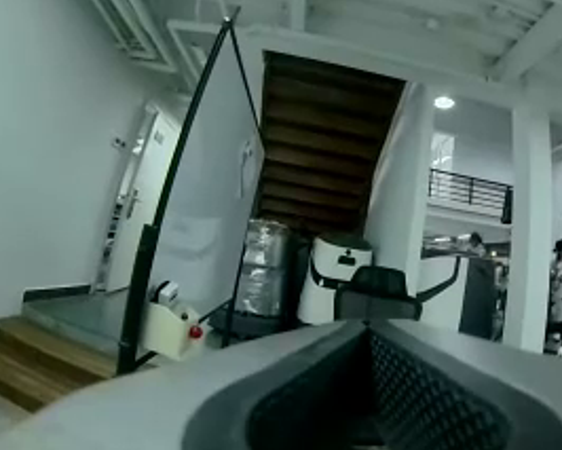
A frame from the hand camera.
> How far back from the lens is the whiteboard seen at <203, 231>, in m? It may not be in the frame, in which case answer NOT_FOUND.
1.04 metres
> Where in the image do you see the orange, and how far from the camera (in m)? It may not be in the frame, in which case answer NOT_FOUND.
NOT_FOUND
